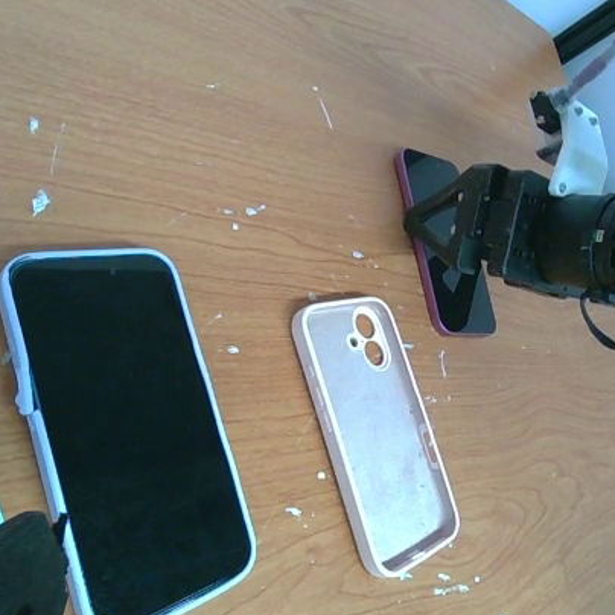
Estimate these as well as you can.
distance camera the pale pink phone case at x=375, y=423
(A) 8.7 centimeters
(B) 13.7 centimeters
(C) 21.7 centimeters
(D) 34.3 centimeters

(D)

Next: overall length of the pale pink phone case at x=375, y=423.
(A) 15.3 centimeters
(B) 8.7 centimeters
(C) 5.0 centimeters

(A)

